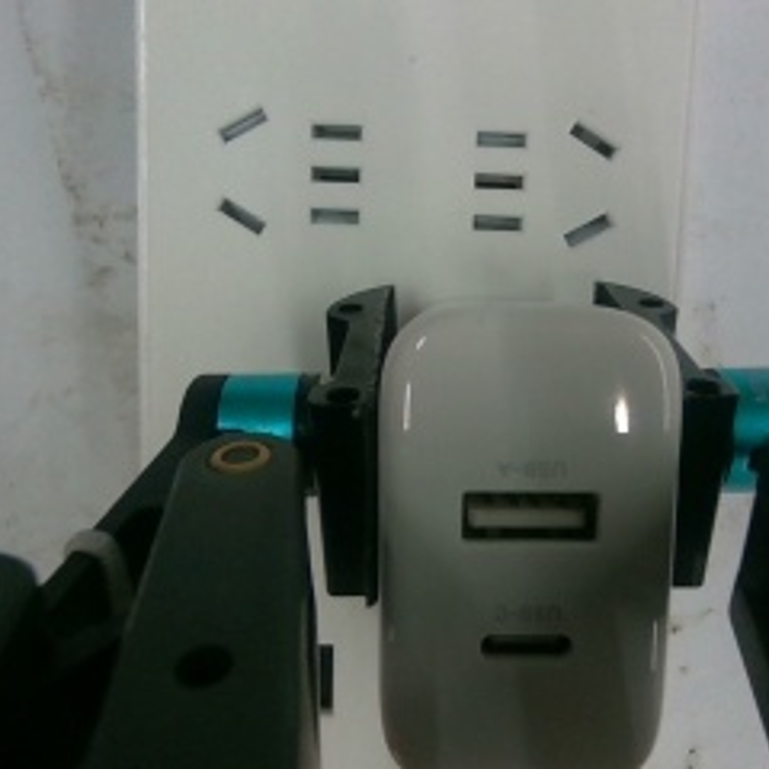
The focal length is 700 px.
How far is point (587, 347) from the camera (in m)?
0.08
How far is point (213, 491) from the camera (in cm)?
7.0
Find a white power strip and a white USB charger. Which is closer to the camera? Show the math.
White power strip: at (434, 97), depth ≈ 10.6 cm
White USB charger: at (530, 543), depth ≈ 7.9 cm
Comparison: 7.9 < 10.6
Closer: white USB charger
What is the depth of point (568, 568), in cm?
7.9
